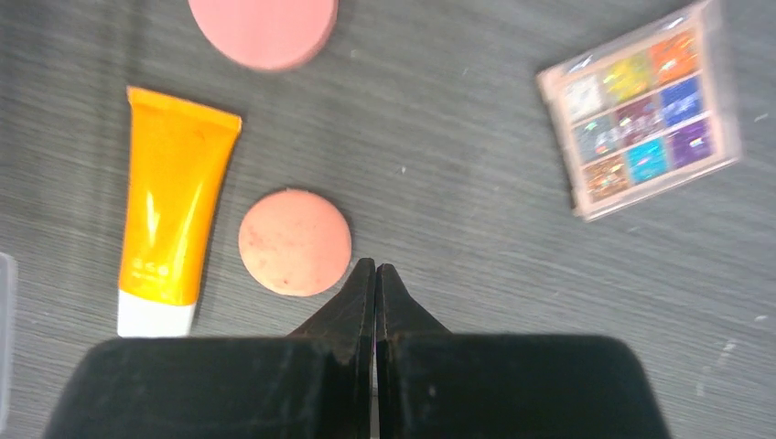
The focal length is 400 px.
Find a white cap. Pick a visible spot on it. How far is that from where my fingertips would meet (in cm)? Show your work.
Where the fingertips would meet: pixel (375, 272), depth ~ 14.9 cm
White cap: pixel (152, 319), depth ~ 18.2 cm
Forward = object depth - fingertip depth = 18.2 - 14.9 = 3.3 cm
Right of the fingertips ~ -10.4 cm
Down from the fingertips ~ 2.6 cm
Total distance = sqrt(forward**2 + right**2 + down**2) = sqrt(3.3**2 + (-10.4)**2 + 2.6**2) = 11.2 cm
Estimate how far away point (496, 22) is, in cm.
16.4
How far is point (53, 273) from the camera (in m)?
0.20
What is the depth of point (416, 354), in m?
0.03
